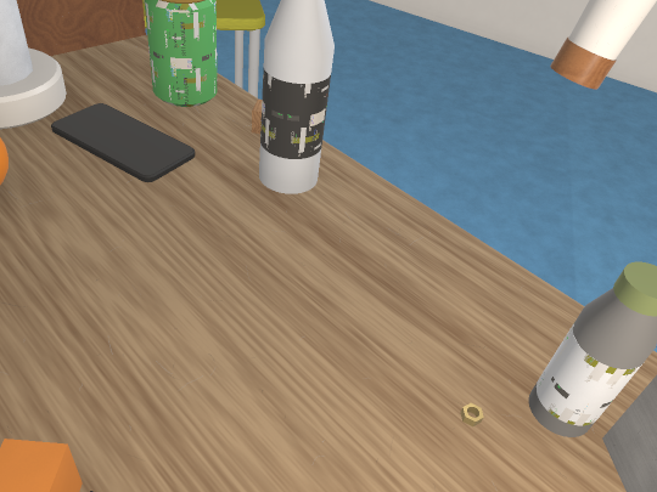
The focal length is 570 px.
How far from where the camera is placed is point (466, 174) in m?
1.899

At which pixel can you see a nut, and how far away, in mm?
[475, 412], 393 mm

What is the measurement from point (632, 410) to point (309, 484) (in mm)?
208

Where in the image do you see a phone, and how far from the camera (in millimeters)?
[123, 141], 581 millimeters

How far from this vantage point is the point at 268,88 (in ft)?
1.642

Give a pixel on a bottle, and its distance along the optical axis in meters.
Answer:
(604, 350), 0.336 meters

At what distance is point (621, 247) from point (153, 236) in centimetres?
157.2

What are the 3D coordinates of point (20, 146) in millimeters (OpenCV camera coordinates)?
(-311, -101, 568)

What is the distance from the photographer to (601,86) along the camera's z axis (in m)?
2.561

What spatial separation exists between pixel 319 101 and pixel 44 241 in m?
0.263

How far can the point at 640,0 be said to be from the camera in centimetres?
30.4

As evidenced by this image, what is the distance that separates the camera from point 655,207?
1882 millimetres

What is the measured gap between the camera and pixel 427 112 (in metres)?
2.197

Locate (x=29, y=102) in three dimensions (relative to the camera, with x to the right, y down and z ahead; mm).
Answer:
(-309, -149, 585)

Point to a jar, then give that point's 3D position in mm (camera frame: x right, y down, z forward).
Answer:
(181, 37), at (-155, -221, 605)

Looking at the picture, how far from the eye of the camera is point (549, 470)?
369mm

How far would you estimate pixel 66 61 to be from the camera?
71.6 centimetres

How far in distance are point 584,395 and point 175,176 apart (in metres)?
0.404
